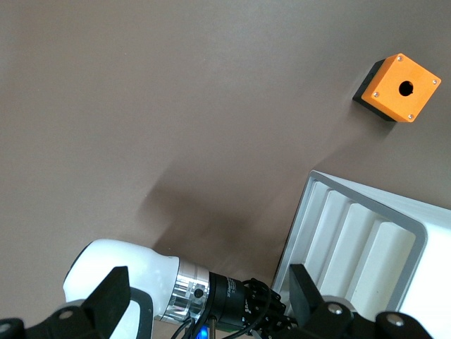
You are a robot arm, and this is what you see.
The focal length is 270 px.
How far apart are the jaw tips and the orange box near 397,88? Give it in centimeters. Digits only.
39.3
